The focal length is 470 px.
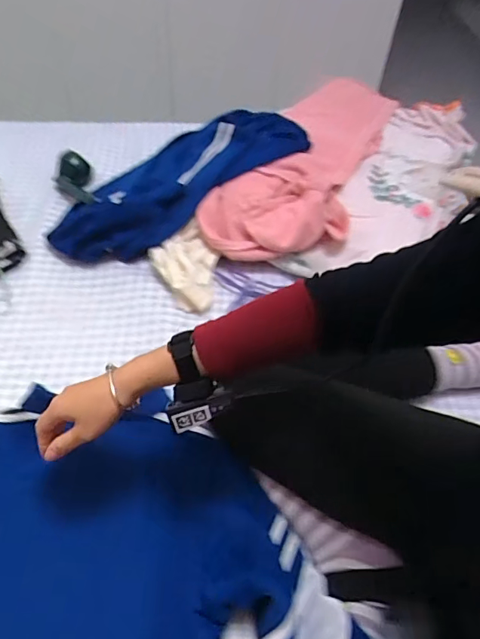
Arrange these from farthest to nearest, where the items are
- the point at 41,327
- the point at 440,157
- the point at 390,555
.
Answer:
the point at 440,157
the point at 41,327
the point at 390,555

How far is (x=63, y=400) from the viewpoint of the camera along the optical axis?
1.630ft

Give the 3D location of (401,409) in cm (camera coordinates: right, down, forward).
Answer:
(21.3, 11.9, 62.4)

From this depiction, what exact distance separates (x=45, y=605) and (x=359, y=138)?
104.1cm

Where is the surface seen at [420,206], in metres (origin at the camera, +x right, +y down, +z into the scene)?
(0.344, -0.216, 0.900)

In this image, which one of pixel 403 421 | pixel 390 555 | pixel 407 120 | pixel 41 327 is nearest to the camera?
pixel 390 555

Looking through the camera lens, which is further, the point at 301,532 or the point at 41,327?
the point at 41,327

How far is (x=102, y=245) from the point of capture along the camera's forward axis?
85.8cm

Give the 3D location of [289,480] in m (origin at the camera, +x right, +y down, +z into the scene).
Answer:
(0.065, 0.210, 0.618)

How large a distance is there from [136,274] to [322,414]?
16.77 inches

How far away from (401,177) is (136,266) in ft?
1.884

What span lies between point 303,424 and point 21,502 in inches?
14.34

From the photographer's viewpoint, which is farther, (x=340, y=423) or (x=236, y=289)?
(x=236, y=289)

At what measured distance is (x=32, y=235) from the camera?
0.904 metres

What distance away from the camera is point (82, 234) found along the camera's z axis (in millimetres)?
854

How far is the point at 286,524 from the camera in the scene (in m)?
0.586

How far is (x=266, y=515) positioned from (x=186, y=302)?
36.8cm

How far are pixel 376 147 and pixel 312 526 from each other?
85.8cm

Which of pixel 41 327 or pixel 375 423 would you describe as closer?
pixel 375 423

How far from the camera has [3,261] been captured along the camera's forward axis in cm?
83.5

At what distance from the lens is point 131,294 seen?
82.9cm

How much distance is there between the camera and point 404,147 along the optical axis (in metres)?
1.105

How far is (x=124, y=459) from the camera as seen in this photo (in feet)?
2.038
